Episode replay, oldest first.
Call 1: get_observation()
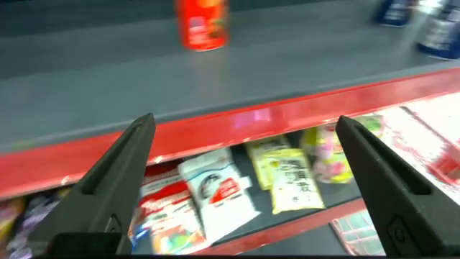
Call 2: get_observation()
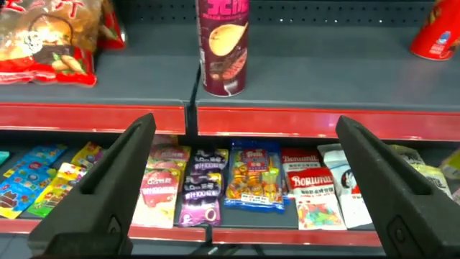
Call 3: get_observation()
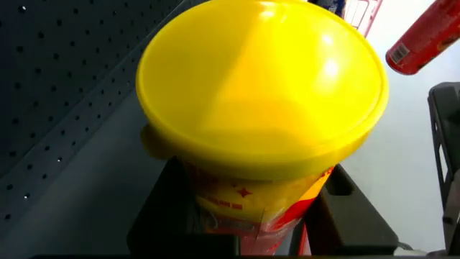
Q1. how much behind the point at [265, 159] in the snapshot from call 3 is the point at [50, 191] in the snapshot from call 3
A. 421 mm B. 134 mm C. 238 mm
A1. C

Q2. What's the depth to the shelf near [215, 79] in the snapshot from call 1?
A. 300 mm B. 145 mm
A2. A

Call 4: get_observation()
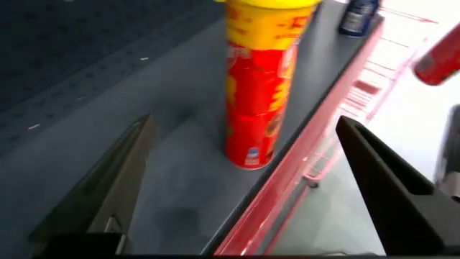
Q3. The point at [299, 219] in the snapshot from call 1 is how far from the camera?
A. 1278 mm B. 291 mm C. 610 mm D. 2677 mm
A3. C

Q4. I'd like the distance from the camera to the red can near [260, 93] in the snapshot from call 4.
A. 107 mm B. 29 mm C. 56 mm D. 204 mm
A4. D

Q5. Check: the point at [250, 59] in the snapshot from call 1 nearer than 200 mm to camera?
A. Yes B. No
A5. B

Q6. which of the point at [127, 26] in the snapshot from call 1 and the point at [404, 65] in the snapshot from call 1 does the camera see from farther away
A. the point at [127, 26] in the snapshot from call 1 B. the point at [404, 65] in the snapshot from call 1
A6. A

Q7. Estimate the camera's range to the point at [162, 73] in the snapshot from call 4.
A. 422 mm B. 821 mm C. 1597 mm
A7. A

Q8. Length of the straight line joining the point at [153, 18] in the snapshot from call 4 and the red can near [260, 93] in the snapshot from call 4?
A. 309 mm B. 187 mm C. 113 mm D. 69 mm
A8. A

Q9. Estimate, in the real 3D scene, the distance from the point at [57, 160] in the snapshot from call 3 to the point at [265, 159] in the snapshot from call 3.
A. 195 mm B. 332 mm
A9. B

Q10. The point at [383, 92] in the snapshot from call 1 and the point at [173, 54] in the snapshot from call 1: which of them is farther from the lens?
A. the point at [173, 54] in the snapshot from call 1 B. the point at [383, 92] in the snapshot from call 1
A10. A

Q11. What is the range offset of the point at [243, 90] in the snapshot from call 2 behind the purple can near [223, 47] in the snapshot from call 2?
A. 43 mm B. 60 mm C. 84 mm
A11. B

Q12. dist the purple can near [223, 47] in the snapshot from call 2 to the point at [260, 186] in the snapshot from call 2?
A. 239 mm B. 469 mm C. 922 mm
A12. B

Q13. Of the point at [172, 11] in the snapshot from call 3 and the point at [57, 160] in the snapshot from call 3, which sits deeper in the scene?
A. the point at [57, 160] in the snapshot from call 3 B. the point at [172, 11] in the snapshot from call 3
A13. B

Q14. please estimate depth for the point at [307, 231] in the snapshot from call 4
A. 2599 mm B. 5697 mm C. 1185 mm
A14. C

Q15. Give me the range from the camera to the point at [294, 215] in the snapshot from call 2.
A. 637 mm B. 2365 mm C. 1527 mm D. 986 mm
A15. A

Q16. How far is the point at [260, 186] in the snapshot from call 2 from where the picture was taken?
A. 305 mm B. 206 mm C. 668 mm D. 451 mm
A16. C

